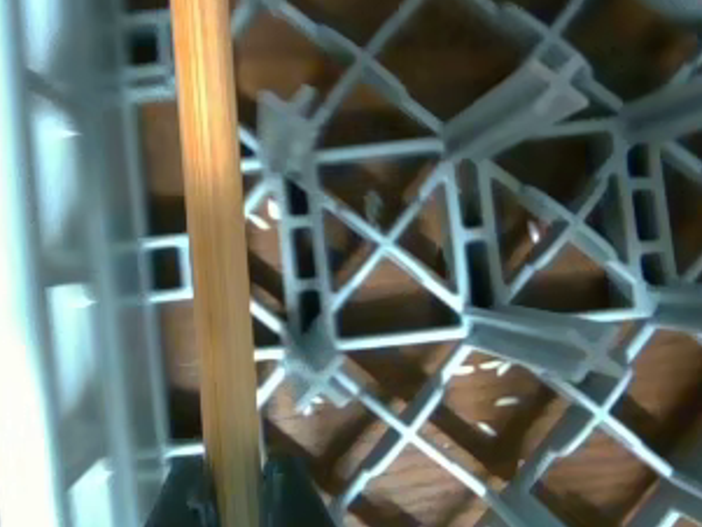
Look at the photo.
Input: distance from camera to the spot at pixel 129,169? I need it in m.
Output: Approximately 0.21 m.
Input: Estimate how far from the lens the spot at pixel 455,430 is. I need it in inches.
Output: Approximately 9 in.
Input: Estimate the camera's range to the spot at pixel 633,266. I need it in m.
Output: Close to 0.23 m.
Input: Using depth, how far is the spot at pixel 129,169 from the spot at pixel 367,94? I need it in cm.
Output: Around 7 cm, point to point.
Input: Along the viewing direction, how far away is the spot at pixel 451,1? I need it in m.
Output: Estimated at 0.23 m.
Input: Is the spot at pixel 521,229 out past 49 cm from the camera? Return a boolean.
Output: False
